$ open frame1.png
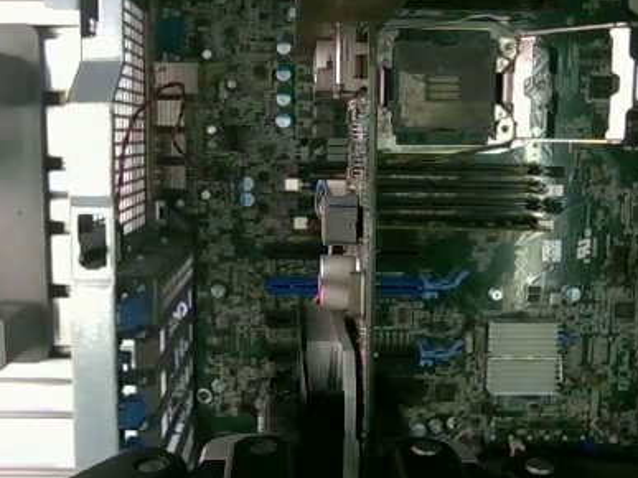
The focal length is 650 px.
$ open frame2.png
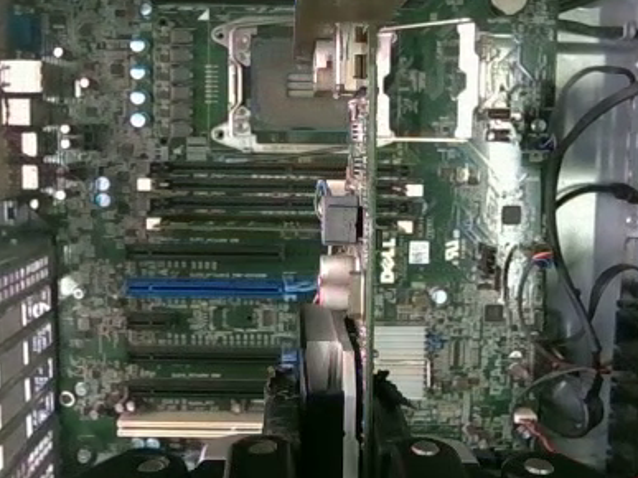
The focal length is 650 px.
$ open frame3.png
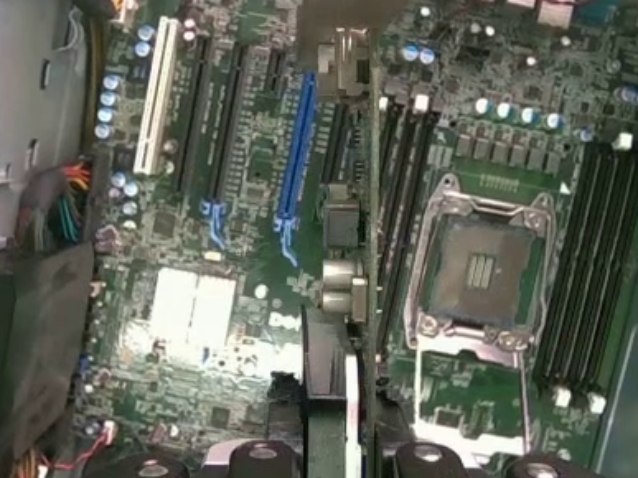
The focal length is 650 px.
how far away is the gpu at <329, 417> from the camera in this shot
5.1 inches
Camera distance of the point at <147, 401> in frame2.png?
15.2 inches
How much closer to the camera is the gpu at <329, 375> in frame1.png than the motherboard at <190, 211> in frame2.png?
8.9 inches
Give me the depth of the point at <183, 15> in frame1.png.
14.1 inches
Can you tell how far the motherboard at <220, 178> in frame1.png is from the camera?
14.7 inches
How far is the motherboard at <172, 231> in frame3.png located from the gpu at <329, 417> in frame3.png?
10.0 inches
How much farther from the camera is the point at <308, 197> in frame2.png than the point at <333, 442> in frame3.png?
9.4 inches
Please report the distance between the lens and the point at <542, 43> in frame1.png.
14.4 inches
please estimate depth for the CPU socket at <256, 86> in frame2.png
14.1 inches
